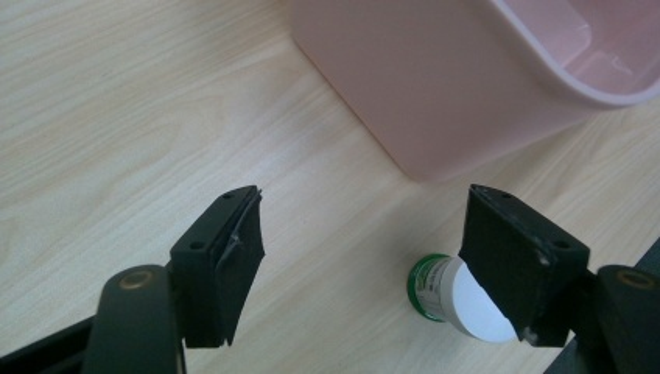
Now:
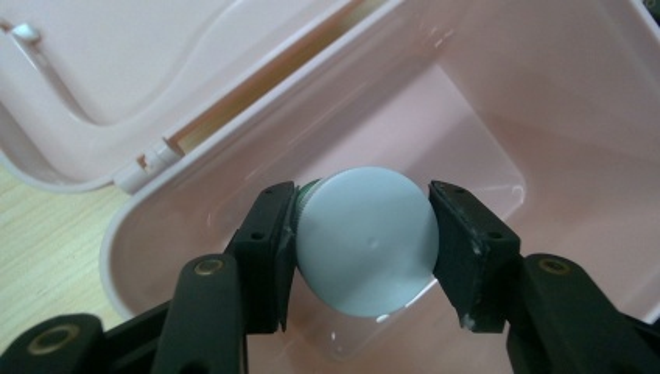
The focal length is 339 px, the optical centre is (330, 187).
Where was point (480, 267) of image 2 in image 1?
on the gripper
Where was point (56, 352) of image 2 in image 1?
on the gripper
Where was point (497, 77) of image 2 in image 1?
out of view
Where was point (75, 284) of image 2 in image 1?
[144, 72]
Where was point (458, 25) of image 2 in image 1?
out of view
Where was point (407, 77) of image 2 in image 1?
out of view
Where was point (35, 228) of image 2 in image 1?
[109, 14]
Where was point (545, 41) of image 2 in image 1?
out of view
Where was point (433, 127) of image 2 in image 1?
out of view
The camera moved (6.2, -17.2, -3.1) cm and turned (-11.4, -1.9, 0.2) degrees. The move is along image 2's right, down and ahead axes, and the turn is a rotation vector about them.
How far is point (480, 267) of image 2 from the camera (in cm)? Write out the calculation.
In image 1: it moves with the camera, so can't triangulate
Depth by eye ≈ 6.9 cm
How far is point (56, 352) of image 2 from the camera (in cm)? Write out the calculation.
In image 1: it moves with the camera, so can't triangulate
Depth by eye ≈ 5.0 cm
